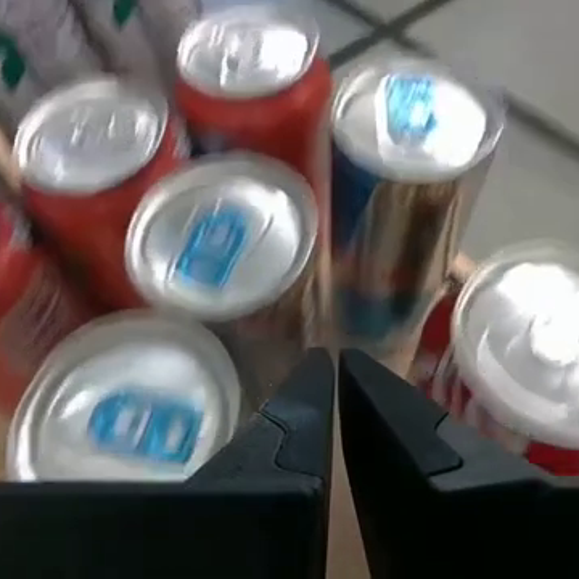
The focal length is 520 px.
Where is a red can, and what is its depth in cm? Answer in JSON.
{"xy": [102, 143], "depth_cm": 18.1}
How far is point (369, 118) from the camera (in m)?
0.163
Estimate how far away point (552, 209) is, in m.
1.430
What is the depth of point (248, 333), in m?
0.141
